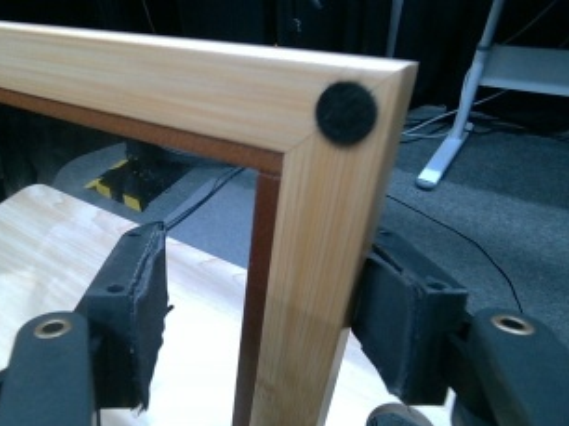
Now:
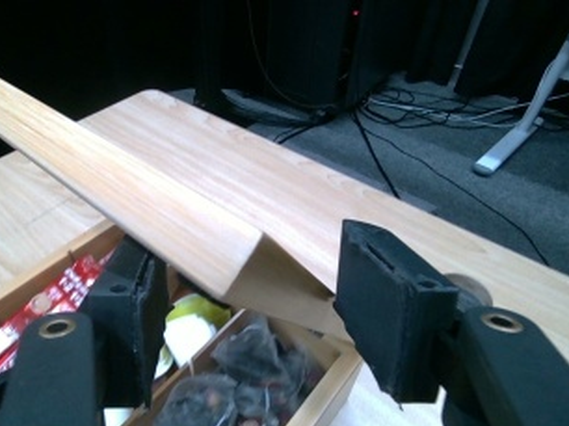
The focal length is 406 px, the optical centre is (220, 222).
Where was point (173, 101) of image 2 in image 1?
[59, 196]
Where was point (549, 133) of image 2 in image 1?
[480, 136]
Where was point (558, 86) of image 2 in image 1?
[479, 92]
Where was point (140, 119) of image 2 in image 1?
[18, 227]
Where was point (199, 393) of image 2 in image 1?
out of view
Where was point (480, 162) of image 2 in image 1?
[422, 176]
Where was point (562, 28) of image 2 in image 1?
[472, 34]
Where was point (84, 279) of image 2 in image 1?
out of view
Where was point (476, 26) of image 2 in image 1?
[394, 43]
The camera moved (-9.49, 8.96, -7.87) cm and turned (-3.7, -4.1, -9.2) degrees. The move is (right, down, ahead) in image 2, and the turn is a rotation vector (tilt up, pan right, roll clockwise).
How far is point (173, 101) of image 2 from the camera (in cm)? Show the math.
Same point in image 1: (59, 196)
Lens distortion: small
Without the rotation = (59, 196) rotated by (3.7, 4.1, 9.2) degrees = (99, 148)
Shift in x = 99 - 173 = -74 px
Pixels from centre = 99 - 220 = -121 px
Depth = (focal length * move right - pixels from centre * move ahead) / shift = (406 * (-9.49) - (-121) * (-7.87)) / (-74) = (-3852.94 - 952.27) / (-74) = -4805.21 / (-74) = 64.9 cm
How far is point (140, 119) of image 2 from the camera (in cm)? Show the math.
Same point in image 1: (18, 227)
Lens distortion: small
Without the rotation = (18, 227) rotated by (3.7, 4.1, 9.2) degrees = (56, 172)
Shift in x = 56 - 140 = -84 px
Pixels from centre = 56 - 220 = -164 px
Depth = (focal length * move right - pixels from centre * move ahead) / shift = (406 * (-9.49) - (-164) * (-7.87)) / (-84) = (-3852.94 - 1290.68) / (-84) = -5143.62 / (-84) = 61.2 cm
